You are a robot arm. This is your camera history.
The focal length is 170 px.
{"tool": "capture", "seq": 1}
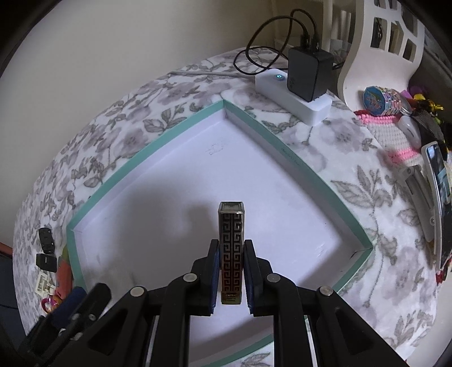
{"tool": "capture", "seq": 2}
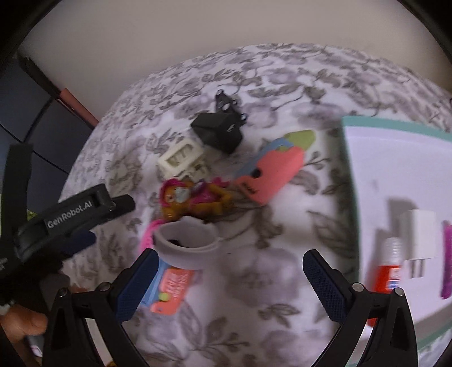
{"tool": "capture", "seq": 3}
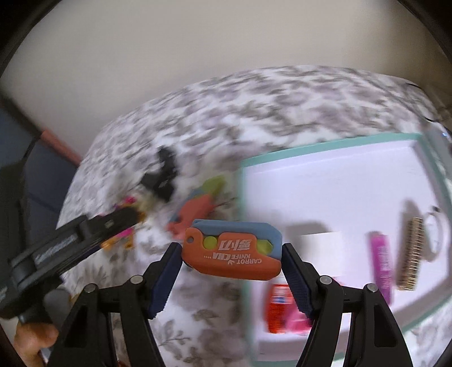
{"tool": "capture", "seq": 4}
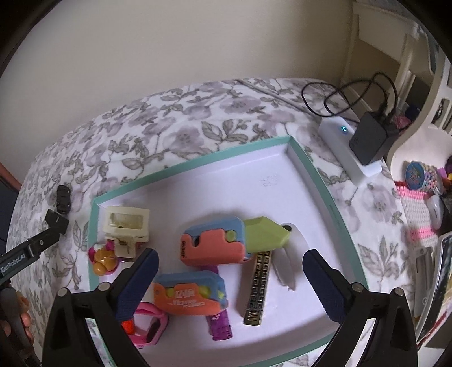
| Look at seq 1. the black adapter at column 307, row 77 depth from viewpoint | 143 mm |
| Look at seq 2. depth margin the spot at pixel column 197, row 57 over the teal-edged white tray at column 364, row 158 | 265 mm |
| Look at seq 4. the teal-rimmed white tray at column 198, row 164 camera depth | 204 mm |
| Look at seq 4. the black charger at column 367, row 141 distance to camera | 151 mm |
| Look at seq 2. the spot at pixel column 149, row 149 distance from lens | 264 mm |
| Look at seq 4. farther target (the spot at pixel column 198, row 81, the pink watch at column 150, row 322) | the spot at pixel column 198, row 81 |
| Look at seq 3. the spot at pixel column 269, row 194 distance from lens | 203 mm |
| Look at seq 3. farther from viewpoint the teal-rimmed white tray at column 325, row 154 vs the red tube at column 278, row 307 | the teal-rimmed white tray |
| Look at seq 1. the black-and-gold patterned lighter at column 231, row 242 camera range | 106 mm |
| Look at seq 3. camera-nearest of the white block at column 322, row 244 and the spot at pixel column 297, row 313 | the spot at pixel column 297, row 313 |
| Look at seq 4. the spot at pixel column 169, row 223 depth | 195 mm |
